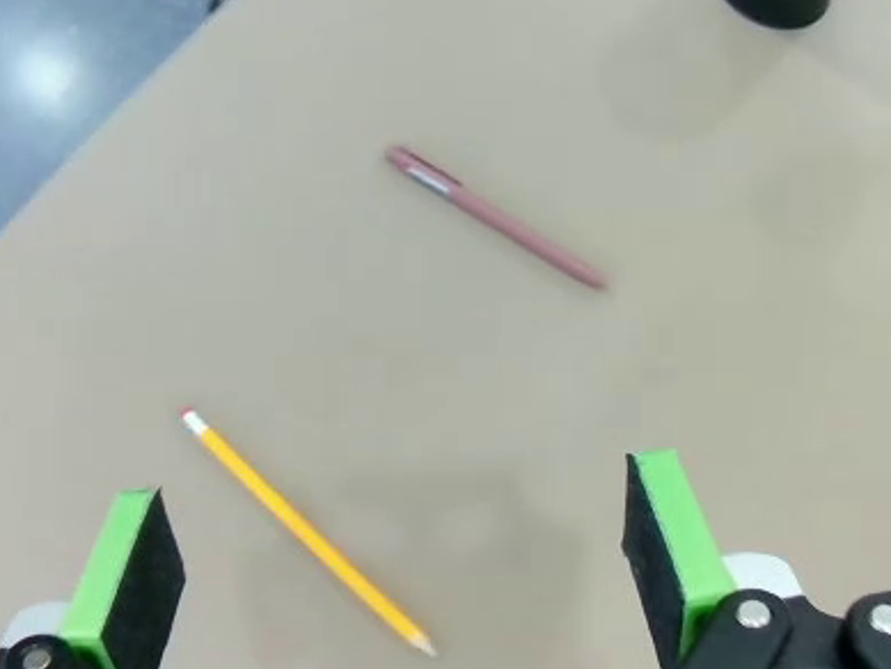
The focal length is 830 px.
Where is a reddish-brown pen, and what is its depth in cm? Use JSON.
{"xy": [495, 214], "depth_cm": 44.7}
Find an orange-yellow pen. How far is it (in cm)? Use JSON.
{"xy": [305, 530], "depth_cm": 40.6}
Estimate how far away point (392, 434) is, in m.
0.423
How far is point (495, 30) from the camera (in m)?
0.486
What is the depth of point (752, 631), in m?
0.090
